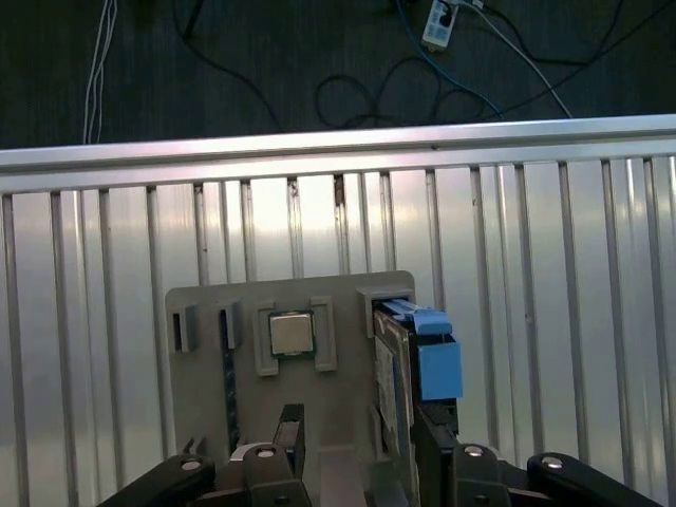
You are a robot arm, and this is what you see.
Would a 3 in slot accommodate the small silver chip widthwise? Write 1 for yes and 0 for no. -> 1
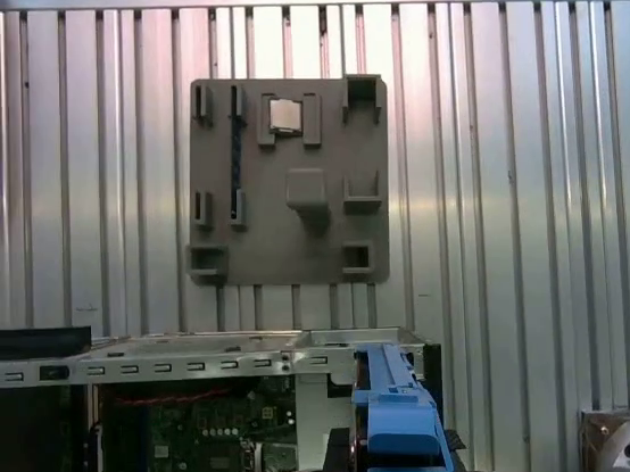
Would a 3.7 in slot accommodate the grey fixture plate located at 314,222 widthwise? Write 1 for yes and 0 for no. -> 0
